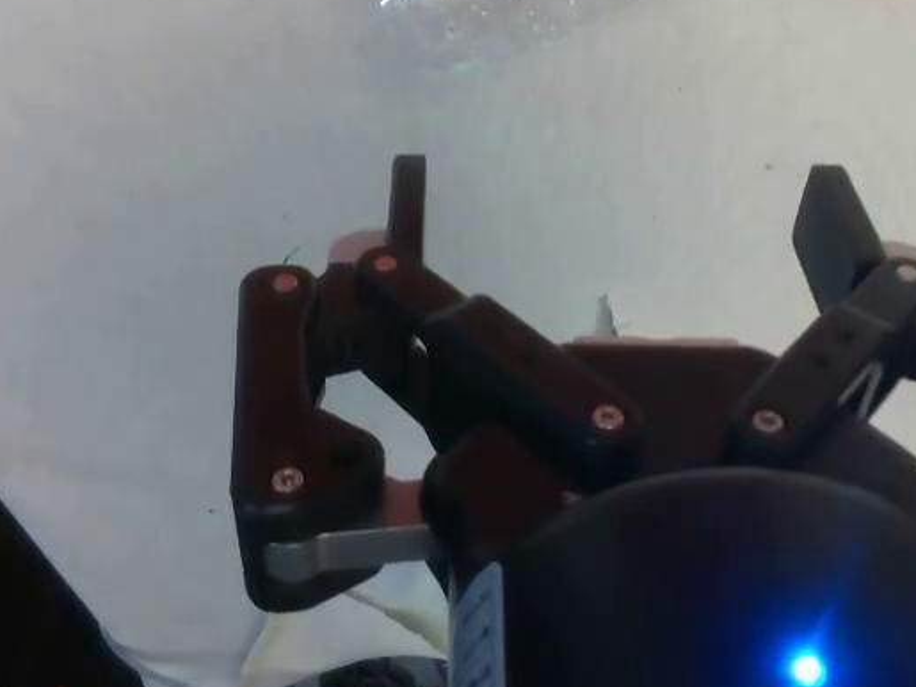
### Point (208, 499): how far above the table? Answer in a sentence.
It's 0.0 cm up.

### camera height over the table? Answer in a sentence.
The camera is at 39.9 cm.

